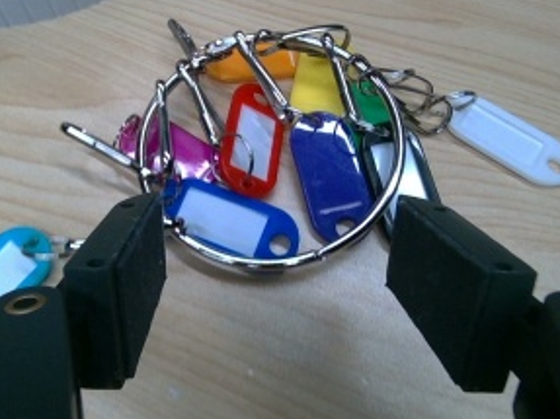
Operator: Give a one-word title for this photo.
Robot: Keyring
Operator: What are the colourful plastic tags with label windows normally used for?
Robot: Labelling and identifying keys
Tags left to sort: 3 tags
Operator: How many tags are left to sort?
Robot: 3 tags
Operator: Could you estimate how far point [494, 160] is from the camera in inches? Just the number.
Robot: 6.3
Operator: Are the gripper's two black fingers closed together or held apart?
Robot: The gripper's two black fingers are held apart.
Operator: Does the white plastic key tag @ [512, 141] sit beyond the 3.1 inches mark from the camera?
Robot: Yes.
